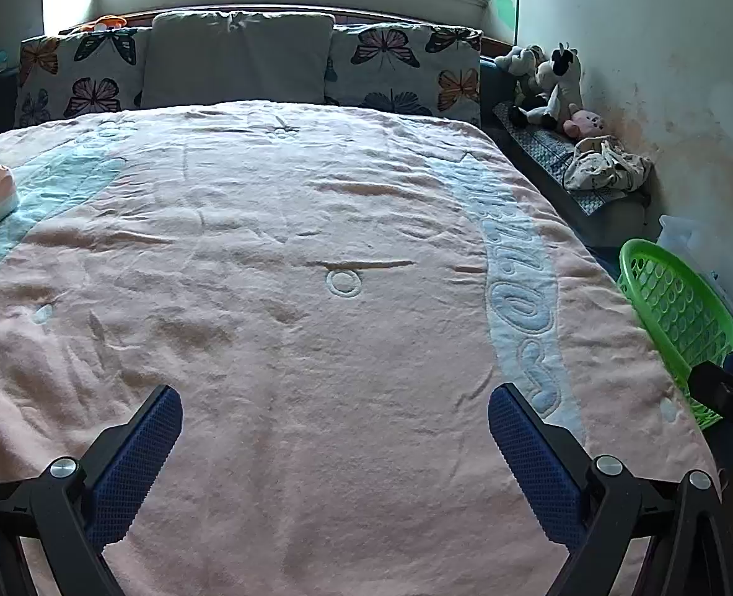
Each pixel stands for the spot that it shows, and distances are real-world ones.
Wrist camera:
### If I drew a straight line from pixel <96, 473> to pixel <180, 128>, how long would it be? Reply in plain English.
About 50.3 cm apart.

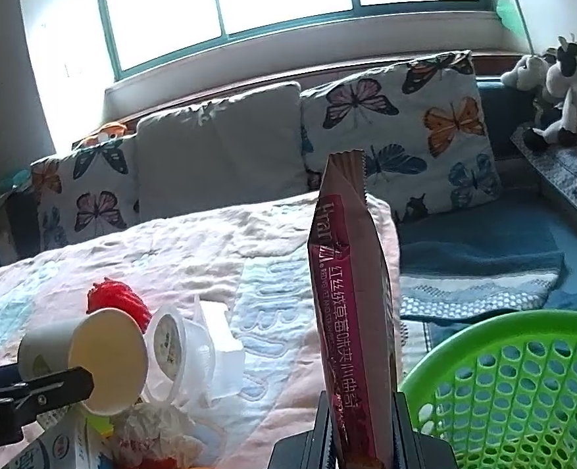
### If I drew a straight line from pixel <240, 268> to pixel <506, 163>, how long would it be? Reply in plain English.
About 106.5 cm apart.

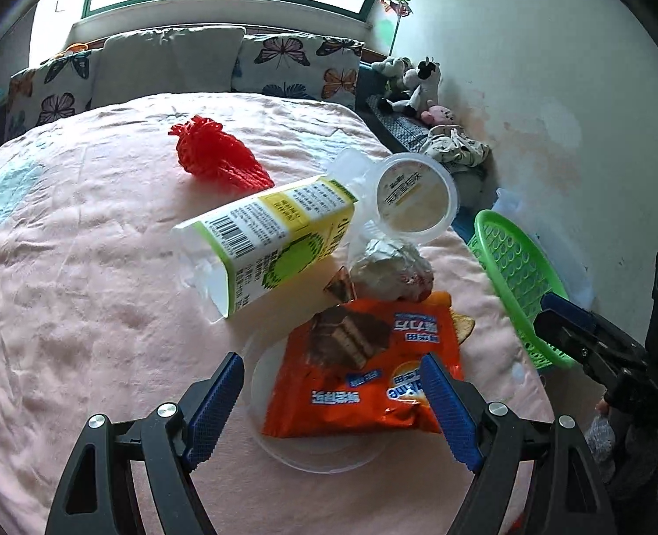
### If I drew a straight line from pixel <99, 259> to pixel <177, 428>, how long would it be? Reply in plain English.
About 16.0 cm apart.

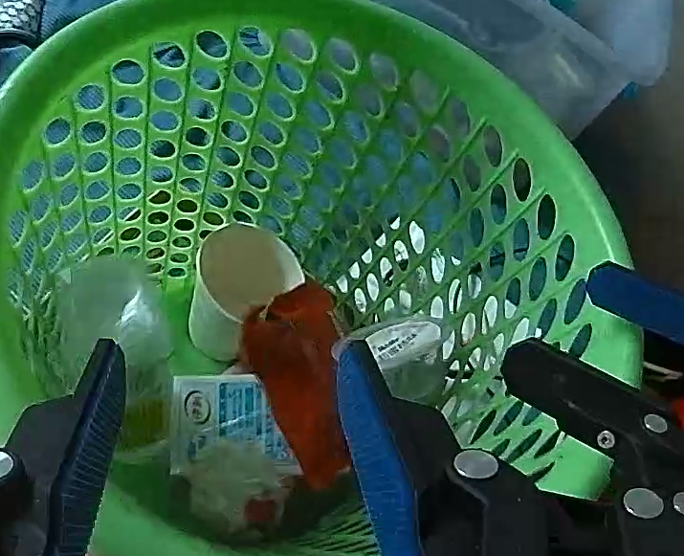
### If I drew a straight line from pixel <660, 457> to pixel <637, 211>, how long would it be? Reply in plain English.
About 85.1 cm apart.

